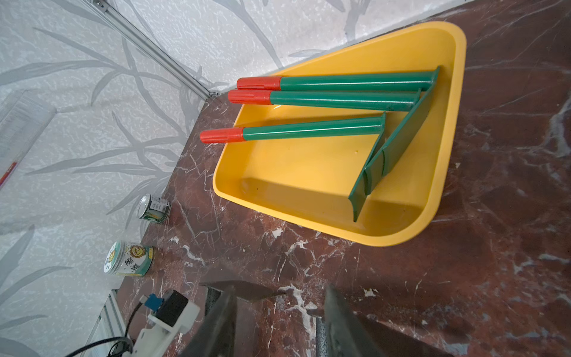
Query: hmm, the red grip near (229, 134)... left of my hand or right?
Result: Left
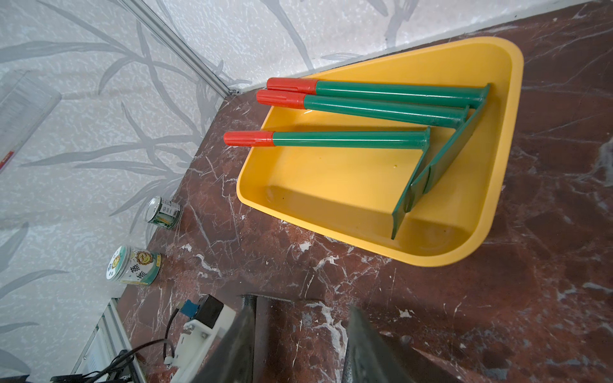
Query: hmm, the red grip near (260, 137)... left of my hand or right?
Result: Left
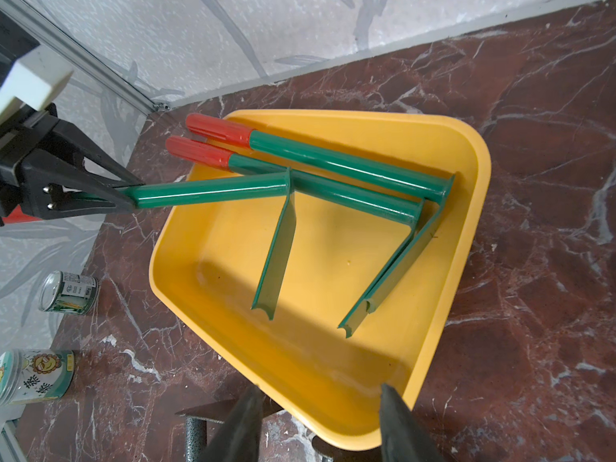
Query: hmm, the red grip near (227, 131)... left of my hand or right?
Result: Left
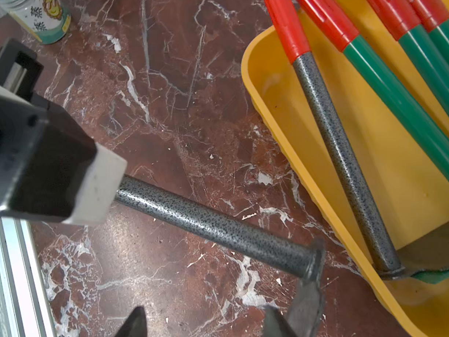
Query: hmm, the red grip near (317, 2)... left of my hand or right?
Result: Right
